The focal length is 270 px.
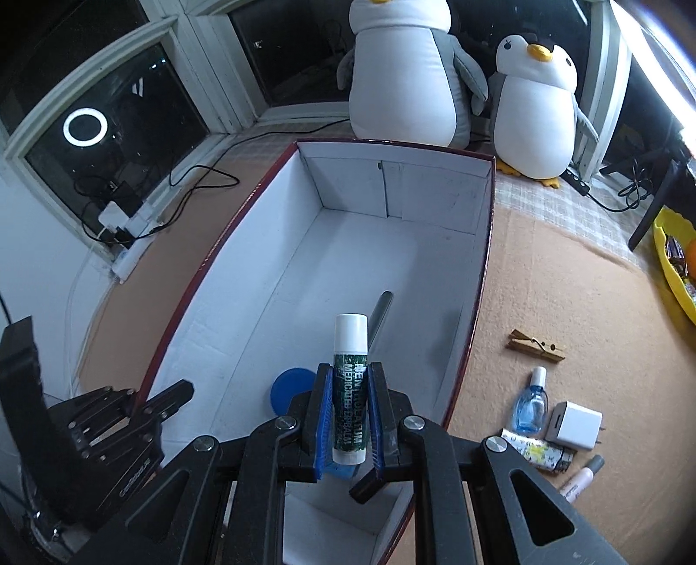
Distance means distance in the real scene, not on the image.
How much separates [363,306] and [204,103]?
1.962 ft

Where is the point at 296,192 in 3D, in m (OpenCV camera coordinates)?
(-0.055, -0.113, 0.258)

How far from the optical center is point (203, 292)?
18.4 centimetres

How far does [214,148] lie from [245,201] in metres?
0.457

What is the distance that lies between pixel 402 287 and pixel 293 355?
0.119 meters

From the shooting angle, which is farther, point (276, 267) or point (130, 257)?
point (130, 257)

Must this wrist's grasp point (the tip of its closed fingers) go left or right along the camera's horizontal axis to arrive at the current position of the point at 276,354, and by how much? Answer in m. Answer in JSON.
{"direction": "left", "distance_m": 0.070}

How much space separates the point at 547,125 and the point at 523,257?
6.88 inches

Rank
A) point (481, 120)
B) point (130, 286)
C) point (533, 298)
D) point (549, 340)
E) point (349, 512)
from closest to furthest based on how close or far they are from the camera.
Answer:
1. point (349, 512)
2. point (549, 340)
3. point (533, 298)
4. point (481, 120)
5. point (130, 286)

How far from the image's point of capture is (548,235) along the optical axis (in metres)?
0.243

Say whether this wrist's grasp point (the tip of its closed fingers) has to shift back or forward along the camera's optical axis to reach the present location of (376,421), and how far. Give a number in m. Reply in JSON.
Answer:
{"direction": "back", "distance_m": 0.049}

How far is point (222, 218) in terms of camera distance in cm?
35.8

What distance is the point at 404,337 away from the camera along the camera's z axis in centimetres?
22.8

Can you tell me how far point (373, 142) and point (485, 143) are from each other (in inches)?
10.18

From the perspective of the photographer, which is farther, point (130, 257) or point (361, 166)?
point (130, 257)

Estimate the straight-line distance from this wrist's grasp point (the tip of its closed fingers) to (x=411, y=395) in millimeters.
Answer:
99

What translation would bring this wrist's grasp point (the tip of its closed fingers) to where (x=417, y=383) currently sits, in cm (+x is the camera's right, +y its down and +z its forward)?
(5.5, 3.1, 7.9)

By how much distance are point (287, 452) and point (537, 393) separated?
203 mm

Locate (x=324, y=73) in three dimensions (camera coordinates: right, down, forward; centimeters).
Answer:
(-4.9, -44.7, 38.2)

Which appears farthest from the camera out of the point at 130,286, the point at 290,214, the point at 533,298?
the point at 130,286

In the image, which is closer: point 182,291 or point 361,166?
point 361,166

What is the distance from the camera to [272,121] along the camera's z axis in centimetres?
49.0

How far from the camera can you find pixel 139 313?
0.315m

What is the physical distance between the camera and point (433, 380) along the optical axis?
0.207m

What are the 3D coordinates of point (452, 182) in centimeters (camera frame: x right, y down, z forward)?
(9.3, -10.8, 21.2)

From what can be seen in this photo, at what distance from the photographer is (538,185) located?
28.0cm

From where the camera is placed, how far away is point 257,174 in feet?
1.290
